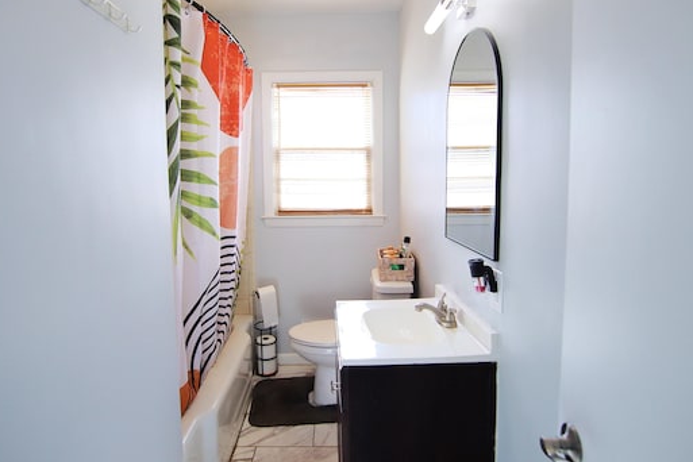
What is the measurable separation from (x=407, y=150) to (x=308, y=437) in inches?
73.1

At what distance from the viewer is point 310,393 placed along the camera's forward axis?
273 cm

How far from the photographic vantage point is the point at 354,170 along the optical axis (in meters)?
3.08

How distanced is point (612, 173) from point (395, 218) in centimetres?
255

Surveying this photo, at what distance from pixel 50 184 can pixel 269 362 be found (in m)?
2.59

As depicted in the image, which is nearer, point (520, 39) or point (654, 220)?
point (654, 220)

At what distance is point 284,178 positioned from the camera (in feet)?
10.1

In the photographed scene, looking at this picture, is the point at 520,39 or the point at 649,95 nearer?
the point at 649,95

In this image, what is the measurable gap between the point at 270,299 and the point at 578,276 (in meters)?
2.46

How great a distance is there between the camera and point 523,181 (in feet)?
3.80

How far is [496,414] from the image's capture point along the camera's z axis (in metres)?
1.41

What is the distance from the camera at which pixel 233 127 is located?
236cm

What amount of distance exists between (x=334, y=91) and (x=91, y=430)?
269 cm

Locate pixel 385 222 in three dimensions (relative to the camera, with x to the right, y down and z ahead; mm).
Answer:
(295, -73, 3119)

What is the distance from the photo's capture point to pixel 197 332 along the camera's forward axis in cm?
189

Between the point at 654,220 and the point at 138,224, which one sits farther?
the point at 138,224

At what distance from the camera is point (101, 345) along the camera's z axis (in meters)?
0.82

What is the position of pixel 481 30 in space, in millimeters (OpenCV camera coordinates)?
(461, -691, 1374)

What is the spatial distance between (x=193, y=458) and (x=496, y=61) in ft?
6.20

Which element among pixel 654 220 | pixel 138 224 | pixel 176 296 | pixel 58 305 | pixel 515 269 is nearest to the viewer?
pixel 654 220

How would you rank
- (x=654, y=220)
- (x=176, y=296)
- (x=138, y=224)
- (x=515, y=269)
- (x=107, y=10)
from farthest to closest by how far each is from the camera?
1. (x=176, y=296)
2. (x=515, y=269)
3. (x=138, y=224)
4. (x=107, y=10)
5. (x=654, y=220)

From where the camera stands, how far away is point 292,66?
2.96m

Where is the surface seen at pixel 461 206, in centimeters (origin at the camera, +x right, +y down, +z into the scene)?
(46, -10, 163)
